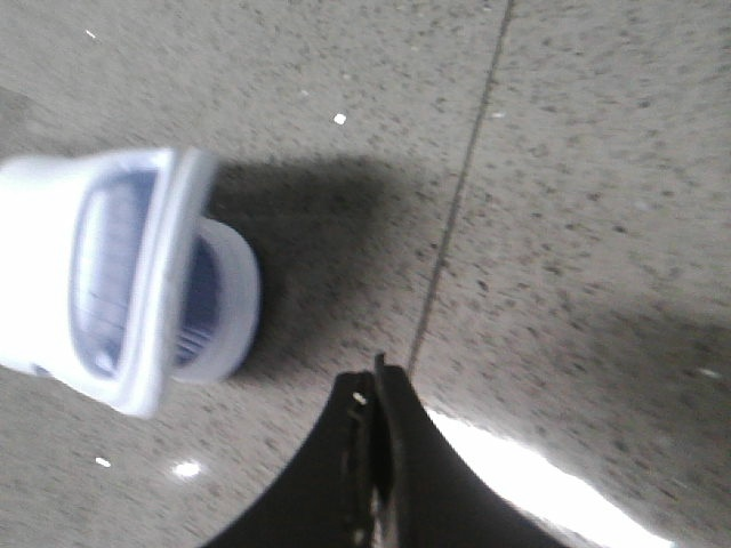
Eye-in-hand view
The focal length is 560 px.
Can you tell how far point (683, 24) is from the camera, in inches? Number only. 7
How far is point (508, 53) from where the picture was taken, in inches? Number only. 9
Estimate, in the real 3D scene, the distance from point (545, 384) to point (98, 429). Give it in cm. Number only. 25
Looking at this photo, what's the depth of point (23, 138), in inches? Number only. 16
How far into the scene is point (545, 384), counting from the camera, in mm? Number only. 192
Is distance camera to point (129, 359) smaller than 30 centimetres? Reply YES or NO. YES
